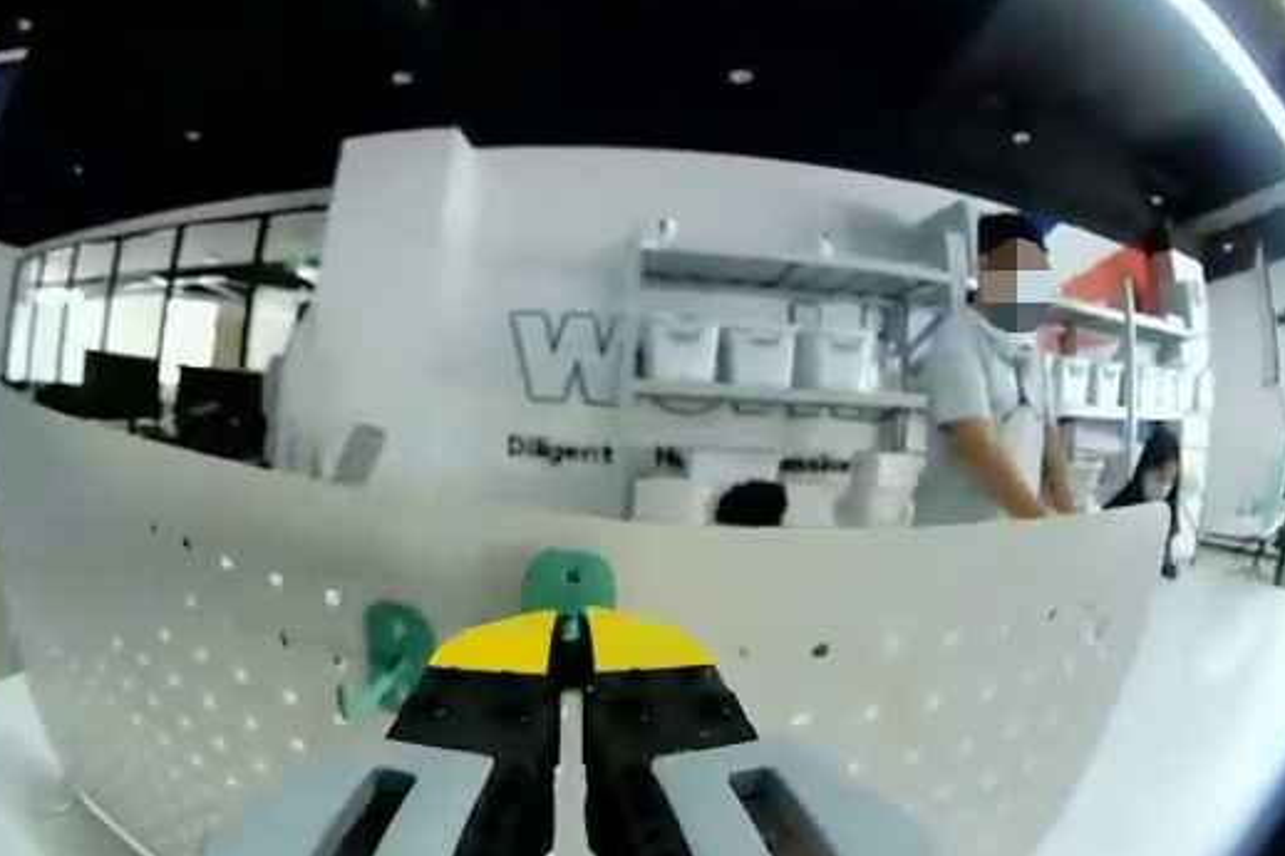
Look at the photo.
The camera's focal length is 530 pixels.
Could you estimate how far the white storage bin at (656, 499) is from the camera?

2047 millimeters.

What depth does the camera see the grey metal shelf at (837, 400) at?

1920 millimeters.

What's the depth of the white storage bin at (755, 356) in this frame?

1984 millimeters.

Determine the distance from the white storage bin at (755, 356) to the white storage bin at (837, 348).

349 millimeters.

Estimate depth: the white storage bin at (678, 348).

1981 millimeters.

